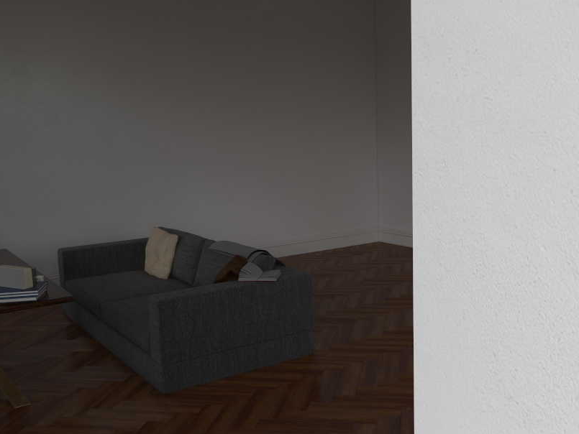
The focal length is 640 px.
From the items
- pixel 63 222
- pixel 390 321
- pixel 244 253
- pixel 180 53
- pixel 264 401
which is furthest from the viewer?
pixel 180 53

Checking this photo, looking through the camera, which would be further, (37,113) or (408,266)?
(408,266)

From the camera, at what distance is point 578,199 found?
61 cm

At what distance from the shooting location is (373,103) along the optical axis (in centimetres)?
959

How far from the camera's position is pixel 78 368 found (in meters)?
4.86

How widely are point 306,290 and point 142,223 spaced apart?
11.6 ft

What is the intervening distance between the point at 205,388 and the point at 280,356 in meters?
0.66

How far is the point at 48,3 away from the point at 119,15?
30.0 inches

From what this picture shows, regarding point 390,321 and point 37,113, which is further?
point 37,113

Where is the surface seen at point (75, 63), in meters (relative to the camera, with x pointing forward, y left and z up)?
(7.22, 2.37, 1.70)

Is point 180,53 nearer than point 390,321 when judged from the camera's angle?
No

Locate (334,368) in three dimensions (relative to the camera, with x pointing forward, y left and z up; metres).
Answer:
(4.60, -0.32, -1.10)

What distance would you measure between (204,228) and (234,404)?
438 centimetres

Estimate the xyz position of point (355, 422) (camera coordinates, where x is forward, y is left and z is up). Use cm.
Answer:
(375, -39, -122)

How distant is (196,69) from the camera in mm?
8002

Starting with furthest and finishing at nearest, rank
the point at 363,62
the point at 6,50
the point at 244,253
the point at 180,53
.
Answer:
the point at 363,62 > the point at 180,53 > the point at 6,50 > the point at 244,253

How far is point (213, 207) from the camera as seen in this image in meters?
8.30

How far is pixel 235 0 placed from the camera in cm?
821

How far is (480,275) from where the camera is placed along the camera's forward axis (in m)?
0.72

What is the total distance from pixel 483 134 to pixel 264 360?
4186mm

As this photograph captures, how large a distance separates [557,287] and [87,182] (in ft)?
23.8

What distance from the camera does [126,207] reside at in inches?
302

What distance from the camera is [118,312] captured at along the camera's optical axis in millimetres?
5023
